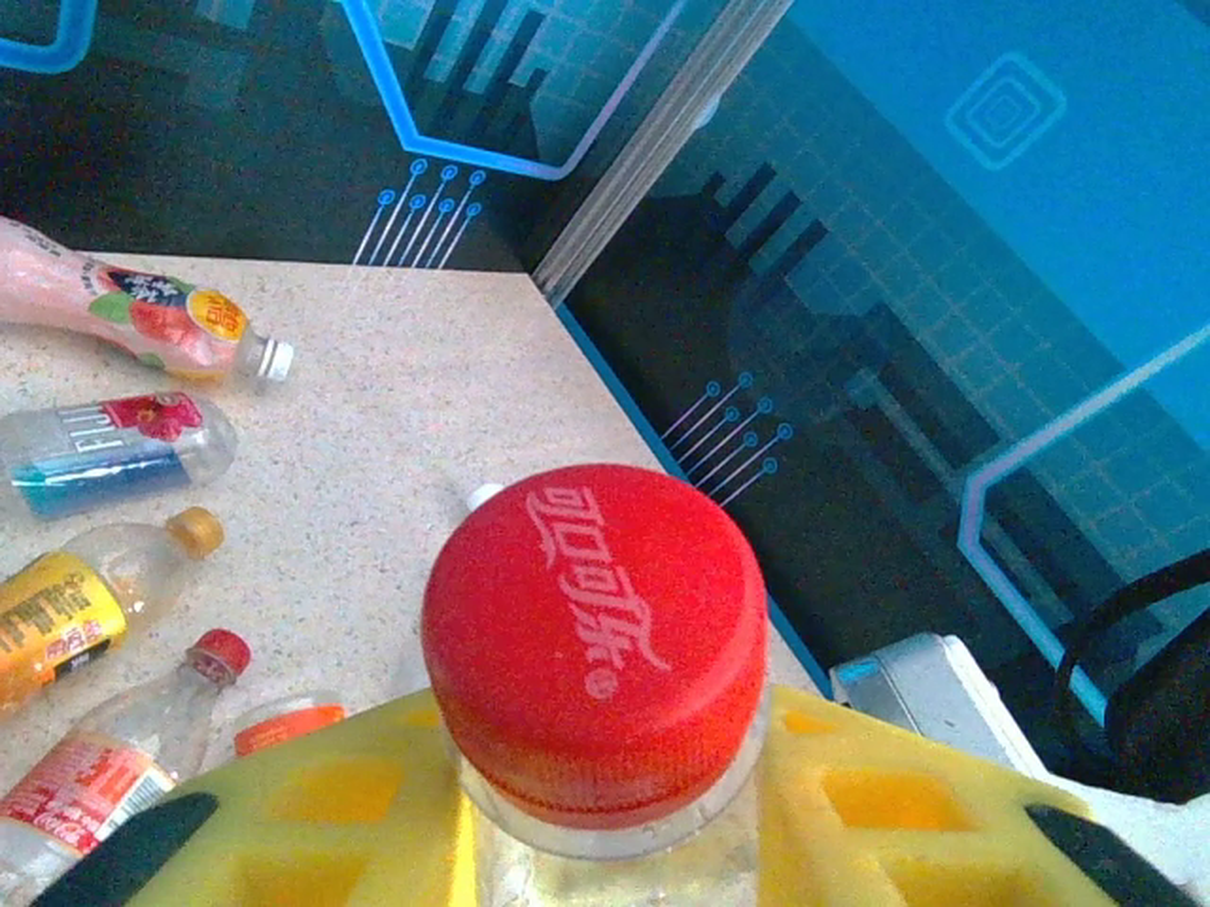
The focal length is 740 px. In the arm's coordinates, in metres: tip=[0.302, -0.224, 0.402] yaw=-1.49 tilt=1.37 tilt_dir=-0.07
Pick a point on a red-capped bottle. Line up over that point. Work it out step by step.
Red-capped bottle: at (592, 635)
Spot straight below the gripper: below the image
Error right in the image ≈ -0.023 m
Error up in the image ≈ -0.012 m (as if seen from straight overhead; perspective puts the point's pixel above the landing spot)
Image right, in the arm's axes = (cos(yaw), sin(yaw)) = (cos(-1.49), sin(-1.49)) = (0.081, -0.997)
Image up, in the arm's axes = (-sin(yaw), cos(yaw)) = (0.997, 0.081)
Move = error right × image right + error up × image up = -0.023 × (0.081, -0.997) + (-0.012) × (0.997, 0.081) = (-0.014, 0.022) m
Target = tip + move = (0.302, -0.224) + (-0.014, 0.022) = (0.288, -0.202) m
Distance to move = √((-0.014)² + 0.022²) = 0.026 m
Lined up to begin with (within 0.02 m)? 0.026 ≥ 0.02, so no
